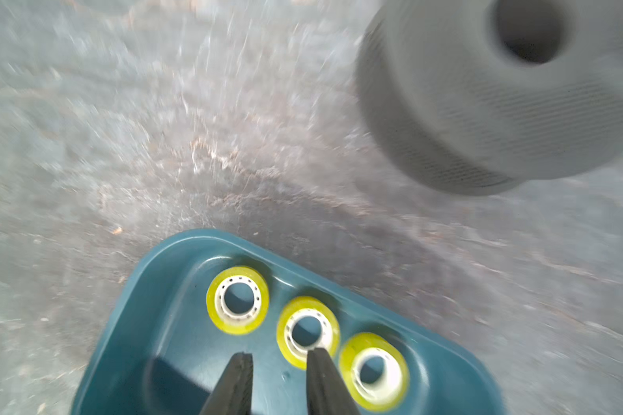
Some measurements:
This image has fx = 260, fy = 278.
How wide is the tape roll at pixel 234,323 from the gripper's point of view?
I'd say 4.8 cm.
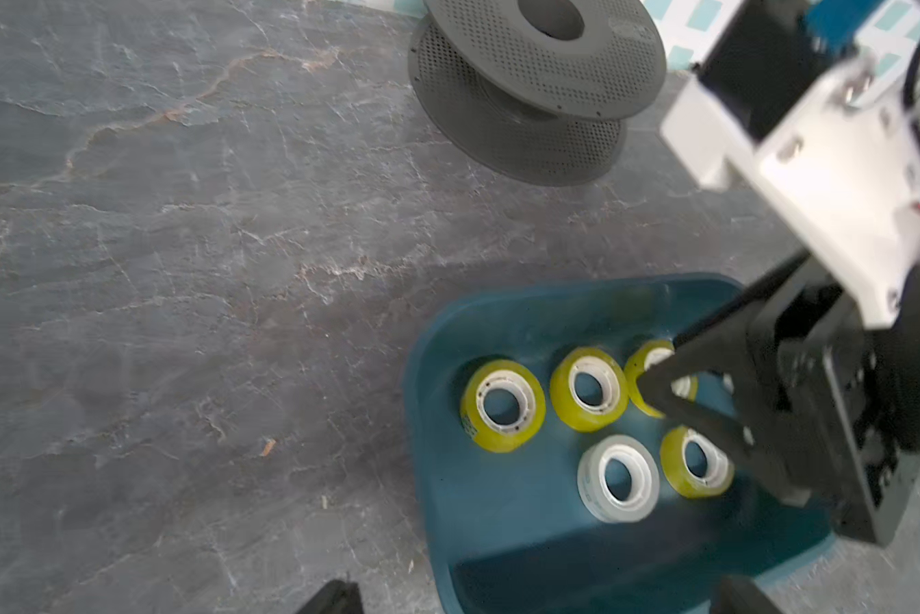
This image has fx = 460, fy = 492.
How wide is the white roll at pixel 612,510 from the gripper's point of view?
I'd say 5.1 cm.
